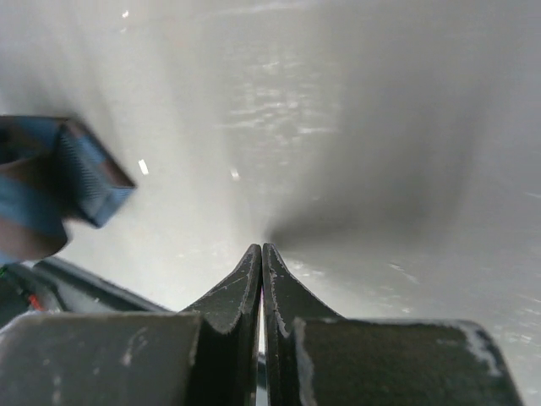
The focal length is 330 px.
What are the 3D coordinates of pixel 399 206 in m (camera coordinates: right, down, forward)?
(0.043, 0.000, 0.110)

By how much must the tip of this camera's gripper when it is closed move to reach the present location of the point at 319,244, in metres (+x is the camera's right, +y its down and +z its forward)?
(0.024, -0.004, -0.012)

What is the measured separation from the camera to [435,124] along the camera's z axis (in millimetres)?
92

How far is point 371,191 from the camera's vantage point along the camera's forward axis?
4.44 inches

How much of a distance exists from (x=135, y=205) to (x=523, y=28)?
191 mm

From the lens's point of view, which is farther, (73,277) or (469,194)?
(73,277)

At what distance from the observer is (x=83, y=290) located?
0.336 metres

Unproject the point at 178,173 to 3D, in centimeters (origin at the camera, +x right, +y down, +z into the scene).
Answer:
(-4.5, -1.6, 16.3)

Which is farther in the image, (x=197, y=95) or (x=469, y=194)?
(x=197, y=95)

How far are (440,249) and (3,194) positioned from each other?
197 millimetres

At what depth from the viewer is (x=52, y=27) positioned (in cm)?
16.0

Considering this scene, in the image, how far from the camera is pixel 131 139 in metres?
0.169

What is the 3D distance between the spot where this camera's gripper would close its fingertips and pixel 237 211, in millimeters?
21

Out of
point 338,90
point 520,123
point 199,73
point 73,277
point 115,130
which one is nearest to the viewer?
point 520,123

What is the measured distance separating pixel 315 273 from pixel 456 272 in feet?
0.184

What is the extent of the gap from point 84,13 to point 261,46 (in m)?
0.093

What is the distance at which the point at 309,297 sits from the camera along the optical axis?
88 mm

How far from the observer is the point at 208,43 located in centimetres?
11.8

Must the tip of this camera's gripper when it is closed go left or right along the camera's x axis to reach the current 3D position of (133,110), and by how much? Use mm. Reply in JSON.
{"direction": "left", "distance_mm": 62}

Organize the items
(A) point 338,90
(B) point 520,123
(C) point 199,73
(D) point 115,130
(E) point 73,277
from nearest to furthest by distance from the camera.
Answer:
(B) point 520,123
(A) point 338,90
(C) point 199,73
(D) point 115,130
(E) point 73,277

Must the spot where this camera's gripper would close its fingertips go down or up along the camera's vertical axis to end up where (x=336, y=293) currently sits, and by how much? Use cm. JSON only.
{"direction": "down", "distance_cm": 1.8}

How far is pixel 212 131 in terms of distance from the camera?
0.138 meters

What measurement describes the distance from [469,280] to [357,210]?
4.3 centimetres

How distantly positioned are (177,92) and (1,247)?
0.129 meters

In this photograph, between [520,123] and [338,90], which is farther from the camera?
[338,90]

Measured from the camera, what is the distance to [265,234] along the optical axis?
15.1 centimetres

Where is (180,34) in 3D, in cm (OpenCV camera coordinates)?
(-3.4, -6.4, 12.3)
